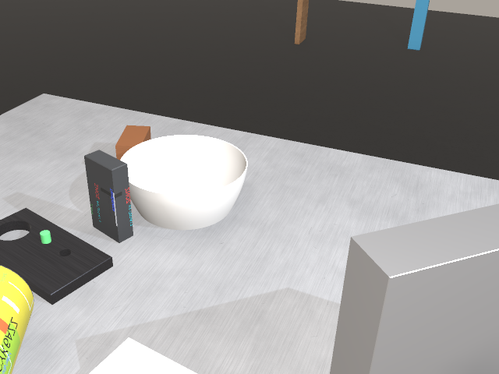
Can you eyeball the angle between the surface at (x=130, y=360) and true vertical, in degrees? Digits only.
90
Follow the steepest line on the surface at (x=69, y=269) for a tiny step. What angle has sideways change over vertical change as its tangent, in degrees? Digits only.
90
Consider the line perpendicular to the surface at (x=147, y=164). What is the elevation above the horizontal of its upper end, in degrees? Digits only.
18
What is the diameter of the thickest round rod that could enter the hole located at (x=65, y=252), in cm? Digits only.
1
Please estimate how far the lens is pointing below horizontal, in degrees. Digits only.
30
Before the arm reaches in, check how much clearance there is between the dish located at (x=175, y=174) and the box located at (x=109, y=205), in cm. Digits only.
1
